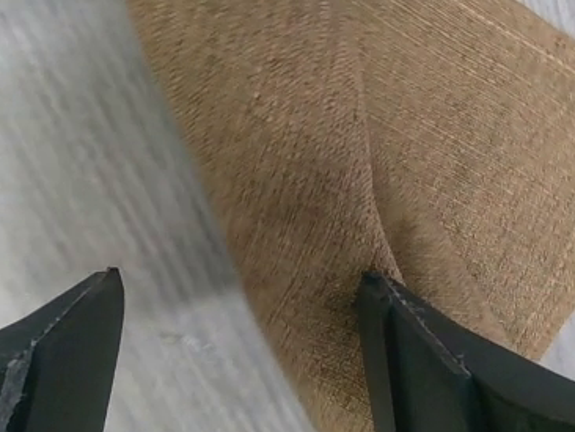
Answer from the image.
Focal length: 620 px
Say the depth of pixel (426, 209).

194mm

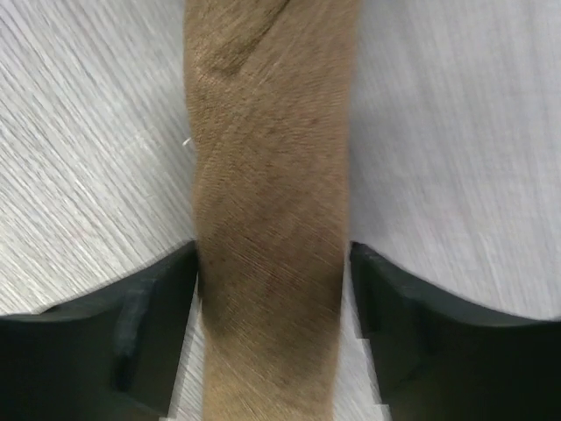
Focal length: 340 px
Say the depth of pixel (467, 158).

154mm

